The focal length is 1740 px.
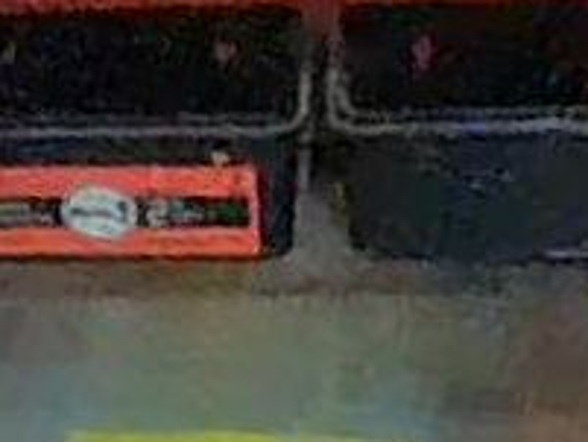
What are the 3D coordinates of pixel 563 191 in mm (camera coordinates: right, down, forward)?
(90, -10, 603)

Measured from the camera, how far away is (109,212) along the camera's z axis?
59.4 centimetres

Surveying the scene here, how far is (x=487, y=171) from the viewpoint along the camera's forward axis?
0.61 meters

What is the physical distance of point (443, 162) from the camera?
1.988 feet

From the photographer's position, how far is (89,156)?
0.59 meters

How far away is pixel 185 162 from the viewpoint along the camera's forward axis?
1.945ft

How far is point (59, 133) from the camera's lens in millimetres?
597

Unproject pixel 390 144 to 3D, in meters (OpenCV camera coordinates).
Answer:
(0.033, -0.026, 0.606)

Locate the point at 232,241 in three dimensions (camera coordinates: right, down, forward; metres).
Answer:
(-0.021, 0.007, 0.600)

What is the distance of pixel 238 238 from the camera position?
59.9 cm

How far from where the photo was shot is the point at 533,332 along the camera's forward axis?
2.006 feet

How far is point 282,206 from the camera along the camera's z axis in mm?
613
